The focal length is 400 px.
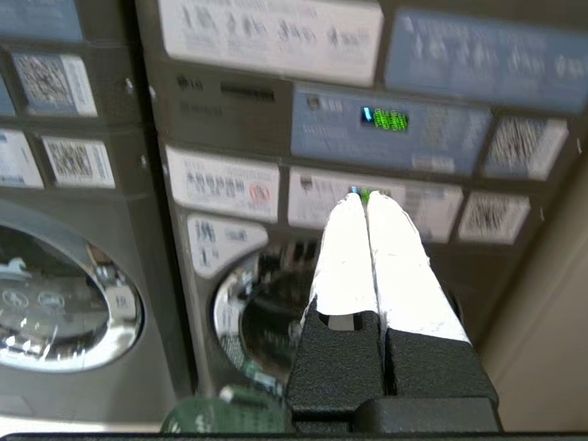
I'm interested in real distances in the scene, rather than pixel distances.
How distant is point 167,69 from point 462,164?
17.36 inches

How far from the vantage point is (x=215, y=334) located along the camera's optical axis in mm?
904

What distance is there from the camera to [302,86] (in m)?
0.53

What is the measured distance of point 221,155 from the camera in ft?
2.05

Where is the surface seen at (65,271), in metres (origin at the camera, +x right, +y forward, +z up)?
(-0.465, 0.858, -0.104)

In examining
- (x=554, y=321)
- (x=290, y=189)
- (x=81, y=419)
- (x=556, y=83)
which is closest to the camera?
(x=556, y=83)

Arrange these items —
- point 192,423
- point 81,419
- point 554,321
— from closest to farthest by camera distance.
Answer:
point 554,321 < point 192,423 < point 81,419

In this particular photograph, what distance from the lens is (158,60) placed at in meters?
0.56

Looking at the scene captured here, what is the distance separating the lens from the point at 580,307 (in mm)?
704

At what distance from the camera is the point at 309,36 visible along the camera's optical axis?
495 mm

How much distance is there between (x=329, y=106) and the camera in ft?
1.78

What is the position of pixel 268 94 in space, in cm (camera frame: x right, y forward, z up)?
(-3.4, 55.0, 17.2)

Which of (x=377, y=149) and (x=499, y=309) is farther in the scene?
(x=499, y=309)

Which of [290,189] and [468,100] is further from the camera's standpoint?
[290,189]

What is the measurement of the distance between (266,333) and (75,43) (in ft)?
2.06

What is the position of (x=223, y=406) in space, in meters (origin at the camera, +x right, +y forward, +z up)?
(-0.171, 0.998, -0.459)

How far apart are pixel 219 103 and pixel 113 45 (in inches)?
6.83

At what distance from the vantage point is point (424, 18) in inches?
18.17

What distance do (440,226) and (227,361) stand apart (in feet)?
1.97

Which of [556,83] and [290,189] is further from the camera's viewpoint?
[290,189]

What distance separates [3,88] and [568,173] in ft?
2.81

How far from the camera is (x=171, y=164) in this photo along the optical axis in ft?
2.17

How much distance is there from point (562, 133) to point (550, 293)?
0.32 metres
